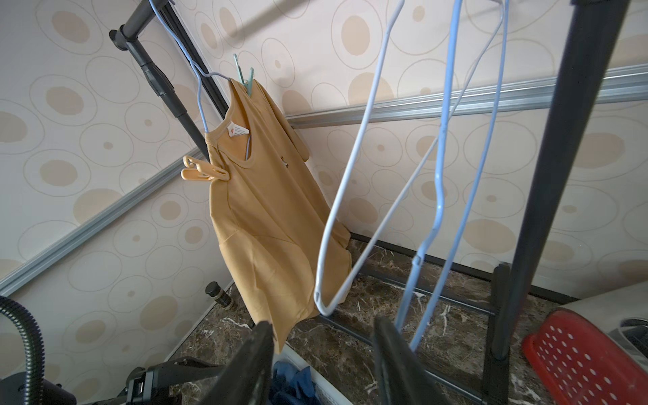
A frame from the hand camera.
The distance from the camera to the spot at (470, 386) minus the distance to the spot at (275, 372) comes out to -9 centimeters.
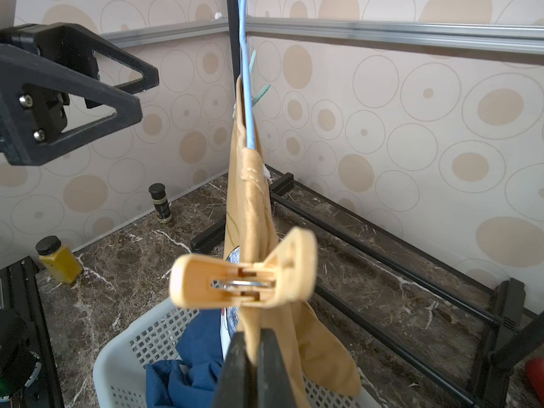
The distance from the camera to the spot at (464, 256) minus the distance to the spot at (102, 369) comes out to 27 centimeters.
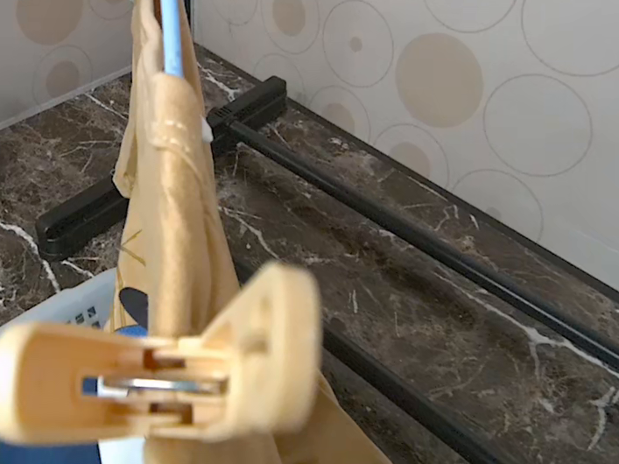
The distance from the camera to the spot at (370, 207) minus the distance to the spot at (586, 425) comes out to 10 centimeters.
